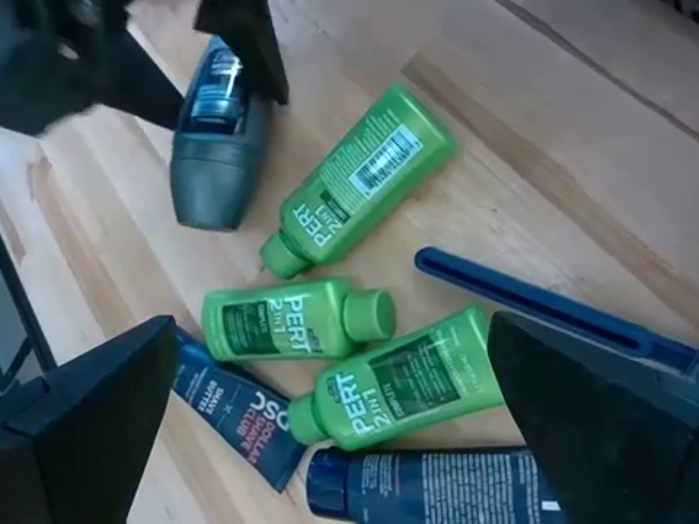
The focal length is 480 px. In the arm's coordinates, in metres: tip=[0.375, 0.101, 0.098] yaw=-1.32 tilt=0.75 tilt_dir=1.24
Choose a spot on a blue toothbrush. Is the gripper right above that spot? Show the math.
Blue toothbrush: at (535, 304)
Where the gripper would land: (466, 316)
Error right in the image ≈ 0.020 m
Error up in the image ≈ 0.004 m
Image right, in the arm's axes = (cos(yaw), sin(yaw)) = (cos(-1.32), sin(-1.32)) = (0.248, -0.969)
Image up, in the arm's axes = (-sin(yaw), cos(yaw)) = (0.969, 0.248)
Move = error right × image right + error up × image up = 0.020 × (0.248, -0.969) + 0.004 × (0.969, 0.248) = (0.009, -0.018) m
New position = tip + move = (0.375, 0.101) + (0.009, -0.018) = (0.384, 0.083) m
Length of the move = √(0.009² + (-0.018)²) = 0.02012 m
Lined up (within 0.02 m)? 0.02012 ≥ 0.02, so no
